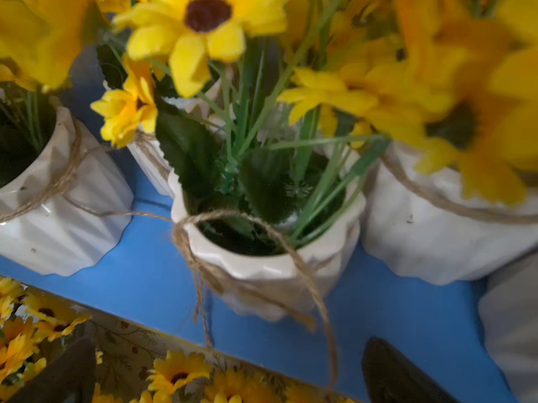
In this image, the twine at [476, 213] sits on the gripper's right.
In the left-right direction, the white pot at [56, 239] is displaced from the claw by 10.8 cm to the left.
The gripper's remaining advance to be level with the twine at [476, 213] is 2.9 cm.
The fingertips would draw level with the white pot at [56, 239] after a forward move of 7.5 cm.
